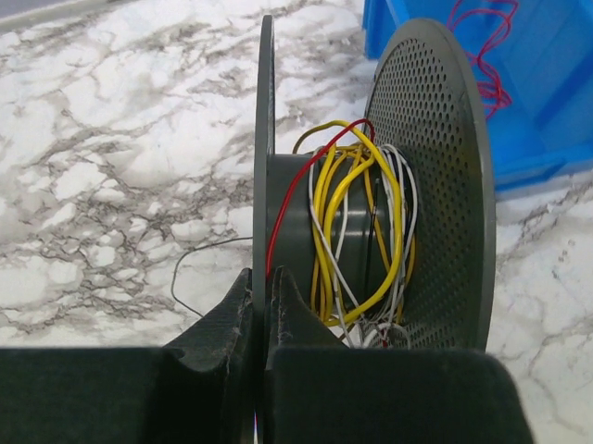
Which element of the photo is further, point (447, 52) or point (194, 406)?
point (447, 52)

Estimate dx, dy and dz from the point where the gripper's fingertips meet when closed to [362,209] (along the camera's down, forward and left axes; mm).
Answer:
(-26, 17, -38)

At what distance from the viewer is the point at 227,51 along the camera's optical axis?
1.571ft

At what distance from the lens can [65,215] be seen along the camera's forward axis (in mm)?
418

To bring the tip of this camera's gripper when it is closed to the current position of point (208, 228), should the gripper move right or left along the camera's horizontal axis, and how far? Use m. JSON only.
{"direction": "left", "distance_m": 0.077}

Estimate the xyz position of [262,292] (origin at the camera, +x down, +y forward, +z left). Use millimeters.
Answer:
(19, 107, 9)

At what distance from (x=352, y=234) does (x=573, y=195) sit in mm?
327

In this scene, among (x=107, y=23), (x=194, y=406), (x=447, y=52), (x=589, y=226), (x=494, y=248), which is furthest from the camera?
(x=107, y=23)

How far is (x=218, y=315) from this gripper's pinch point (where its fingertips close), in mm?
54

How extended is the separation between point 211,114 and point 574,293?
15.64 inches

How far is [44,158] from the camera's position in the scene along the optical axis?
0.44 metres

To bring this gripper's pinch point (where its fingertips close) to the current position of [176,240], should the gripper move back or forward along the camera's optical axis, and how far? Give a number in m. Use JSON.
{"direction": "forward", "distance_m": 0.250}

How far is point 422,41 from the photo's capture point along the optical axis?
0.15m

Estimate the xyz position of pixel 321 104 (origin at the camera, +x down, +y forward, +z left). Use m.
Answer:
(-0.129, 0.442, -0.028)

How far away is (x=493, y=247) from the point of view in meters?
0.11

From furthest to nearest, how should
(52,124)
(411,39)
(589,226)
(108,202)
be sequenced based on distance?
(52,124), (108,202), (589,226), (411,39)

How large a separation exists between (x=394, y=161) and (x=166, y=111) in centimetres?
35.6

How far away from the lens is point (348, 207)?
0.17 meters

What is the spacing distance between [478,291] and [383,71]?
126 mm

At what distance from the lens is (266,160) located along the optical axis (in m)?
0.12

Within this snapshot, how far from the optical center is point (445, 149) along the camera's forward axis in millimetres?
135

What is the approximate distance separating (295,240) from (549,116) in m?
0.34

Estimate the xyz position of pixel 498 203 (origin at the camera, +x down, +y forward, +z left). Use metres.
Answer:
(-0.018, 0.388, -0.194)

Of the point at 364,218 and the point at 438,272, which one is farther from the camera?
the point at 364,218

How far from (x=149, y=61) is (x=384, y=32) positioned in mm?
279

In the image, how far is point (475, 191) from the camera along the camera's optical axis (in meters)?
0.12

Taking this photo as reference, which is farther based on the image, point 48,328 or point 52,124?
point 52,124
